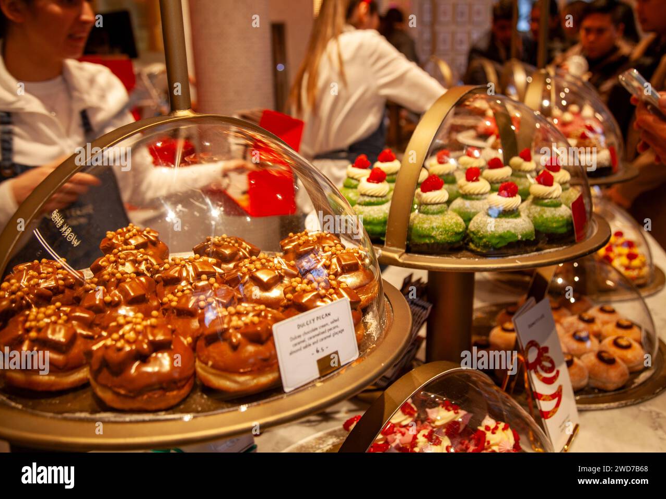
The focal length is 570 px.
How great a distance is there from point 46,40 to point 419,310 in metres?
1.88

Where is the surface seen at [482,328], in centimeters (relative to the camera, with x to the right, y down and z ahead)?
(65, 34, 246)

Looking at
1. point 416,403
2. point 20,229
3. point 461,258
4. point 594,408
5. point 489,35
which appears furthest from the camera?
point 489,35

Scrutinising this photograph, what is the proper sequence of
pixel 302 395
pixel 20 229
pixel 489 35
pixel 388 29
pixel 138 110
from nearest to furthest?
pixel 302 395, pixel 20 229, pixel 138 110, pixel 489 35, pixel 388 29

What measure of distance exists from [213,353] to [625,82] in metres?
1.77

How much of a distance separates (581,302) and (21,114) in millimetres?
2502

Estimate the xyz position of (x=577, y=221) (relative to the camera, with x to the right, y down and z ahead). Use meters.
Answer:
(0.76, -0.09, 1.77)

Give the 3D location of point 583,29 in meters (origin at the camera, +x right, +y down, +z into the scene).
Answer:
(2.09, -1.83, 4.70)

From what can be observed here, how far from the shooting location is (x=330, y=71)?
3106 millimetres

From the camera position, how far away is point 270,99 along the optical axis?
14.6ft

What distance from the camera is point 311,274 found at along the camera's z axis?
125cm

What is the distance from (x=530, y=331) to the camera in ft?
5.83

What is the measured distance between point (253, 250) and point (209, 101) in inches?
125

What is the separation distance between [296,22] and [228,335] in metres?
7.43

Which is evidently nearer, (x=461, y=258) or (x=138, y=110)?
(x=461, y=258)

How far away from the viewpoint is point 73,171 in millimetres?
1189

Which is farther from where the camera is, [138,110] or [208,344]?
[138,110]

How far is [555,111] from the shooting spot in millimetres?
2996

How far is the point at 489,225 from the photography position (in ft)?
5.54

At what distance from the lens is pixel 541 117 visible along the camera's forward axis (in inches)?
83.9

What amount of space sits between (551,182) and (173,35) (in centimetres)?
126

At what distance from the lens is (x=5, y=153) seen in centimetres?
233

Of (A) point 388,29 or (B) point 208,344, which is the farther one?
(A) point 388,29
